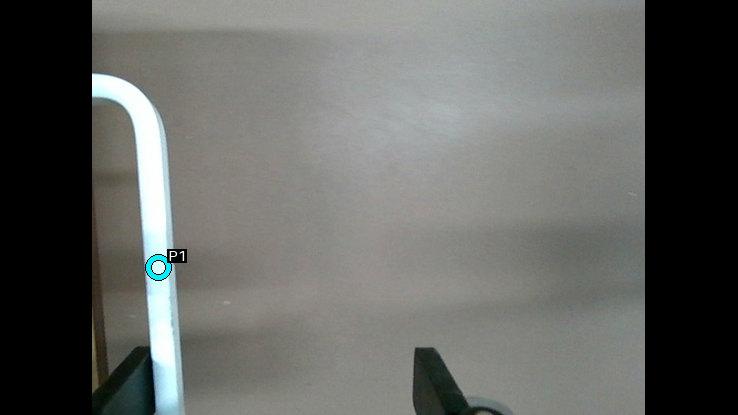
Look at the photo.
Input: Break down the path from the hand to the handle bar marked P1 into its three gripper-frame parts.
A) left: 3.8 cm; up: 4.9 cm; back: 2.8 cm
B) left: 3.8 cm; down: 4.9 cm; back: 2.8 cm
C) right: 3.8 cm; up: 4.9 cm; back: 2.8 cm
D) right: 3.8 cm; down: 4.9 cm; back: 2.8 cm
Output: A
